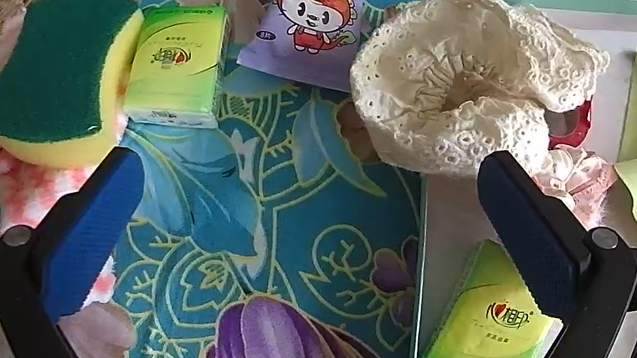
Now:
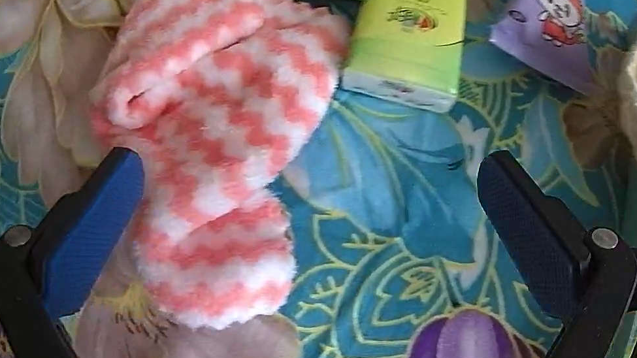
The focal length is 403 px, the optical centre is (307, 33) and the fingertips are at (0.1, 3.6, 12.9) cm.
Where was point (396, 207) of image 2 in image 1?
[184, 212]
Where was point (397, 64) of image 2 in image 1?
[159, 96]
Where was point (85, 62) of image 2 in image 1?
out of view
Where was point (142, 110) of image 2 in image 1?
[7, 158]
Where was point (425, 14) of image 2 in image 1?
[181, 50]
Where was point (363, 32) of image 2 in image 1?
[135, 75]
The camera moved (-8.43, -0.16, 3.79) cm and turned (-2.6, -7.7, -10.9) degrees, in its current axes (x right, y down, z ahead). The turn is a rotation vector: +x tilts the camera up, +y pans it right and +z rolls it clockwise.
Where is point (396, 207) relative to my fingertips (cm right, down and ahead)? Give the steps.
Same point in image 1: (184, 212)
Lens distortion: too large to triangulate
Estimated depth ~ 14.6 cm
Right of the camera ~ 3.5 cm
Down from the camera ~ 6.9 cm
Offset = (right, down, depth) - fingertips = (3.5, 6.9, 14.6) - (0.1, 3.6, 12.9) = (3.4, 3.3, 1.7) cm
Would the fingertips close on that exact spot? no
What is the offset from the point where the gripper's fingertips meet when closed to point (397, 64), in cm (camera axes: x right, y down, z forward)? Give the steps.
Same point in image 1: (159, 96)
Lens distortion: small
With the camera's turn undone = (159, 96) rotated by (2.6, 7.7, 10.9) degrees = (211, 53)
Parallax in x = 211 - 397 = -186 px
Pixels from centre = 211 - 307 = -96 px
Depth = (focal length * move right - pixels from centre * move ahead) / parallax = (403 * (-8.43) - (-96) * 3.79) / (-186) = (-3397.29 - (-363.84)) / (-186) = -3033.45 / (-186) = 16.3 cm
Right of the camera = (x - centre x) * depth / focal length = (397 - 307) * 16.3 / 403 = 3.6 cm
Down from the camera = (y - centre y) * depth / focal length = (64 - 33) * 16.3 / 403 = 1.3 cm
Offset = (right, down, depth) - fingertips = (3.6, 1.3, 16.3) - (0.1, 3.6, 12.9) = (3.5, -2.3, 3.4) cm
Would the fingertips close on that exact spot? no
